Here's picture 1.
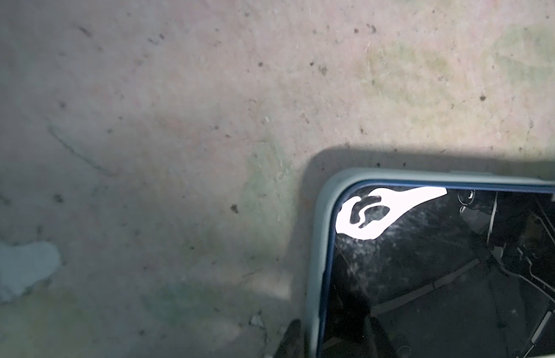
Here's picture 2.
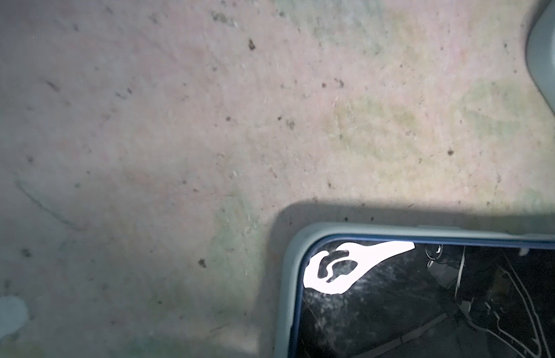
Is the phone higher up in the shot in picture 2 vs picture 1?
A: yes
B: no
B
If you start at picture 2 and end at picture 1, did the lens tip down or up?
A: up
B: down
B
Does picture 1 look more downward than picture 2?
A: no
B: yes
B
